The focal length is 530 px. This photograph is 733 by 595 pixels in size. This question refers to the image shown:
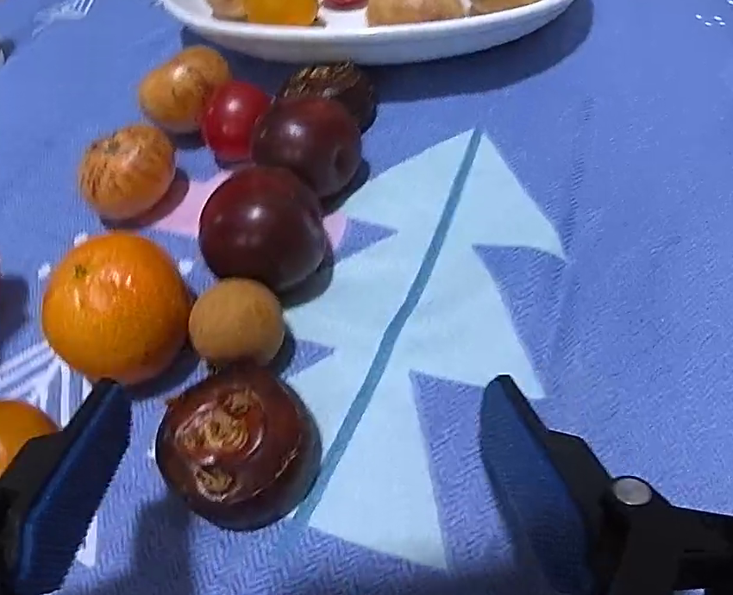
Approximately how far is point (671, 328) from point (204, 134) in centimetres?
18.5

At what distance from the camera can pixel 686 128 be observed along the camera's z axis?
200 mm

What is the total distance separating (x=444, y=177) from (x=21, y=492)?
170 millimetres

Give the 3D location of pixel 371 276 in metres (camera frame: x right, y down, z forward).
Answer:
(0.002, -0.007, 0.173)

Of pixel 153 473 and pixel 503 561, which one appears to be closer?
pixel 503 561

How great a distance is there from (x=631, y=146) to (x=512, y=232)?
2.98 inches

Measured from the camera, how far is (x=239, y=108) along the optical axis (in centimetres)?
19.2

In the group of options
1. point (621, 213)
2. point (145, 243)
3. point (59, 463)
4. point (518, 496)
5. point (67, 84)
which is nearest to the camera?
point (59, 463)

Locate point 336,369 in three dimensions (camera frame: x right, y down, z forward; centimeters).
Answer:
(-0.9, 2.1, 15.5)

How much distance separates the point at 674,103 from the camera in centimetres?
21.0

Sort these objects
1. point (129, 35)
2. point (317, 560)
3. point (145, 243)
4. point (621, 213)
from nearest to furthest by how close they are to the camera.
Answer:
point (317, 560), point (145, 243), point (621, 213), point (129, 35)

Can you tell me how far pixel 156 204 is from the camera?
7.98 inches

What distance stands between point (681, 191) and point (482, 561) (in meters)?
0.154

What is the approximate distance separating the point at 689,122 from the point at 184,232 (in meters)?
0.227

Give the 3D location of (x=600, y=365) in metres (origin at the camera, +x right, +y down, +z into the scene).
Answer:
(0.069, 0.021, 0.146)

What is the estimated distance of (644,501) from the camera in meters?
0.074

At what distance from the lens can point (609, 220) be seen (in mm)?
176

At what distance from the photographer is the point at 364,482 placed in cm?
13.5

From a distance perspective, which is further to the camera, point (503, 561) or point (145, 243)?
point (145, 243)

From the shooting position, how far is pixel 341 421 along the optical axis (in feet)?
0.478

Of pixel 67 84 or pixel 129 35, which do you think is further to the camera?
pixel 129 35

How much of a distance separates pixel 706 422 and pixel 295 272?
13.2cm

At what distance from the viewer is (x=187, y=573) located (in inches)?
4.81
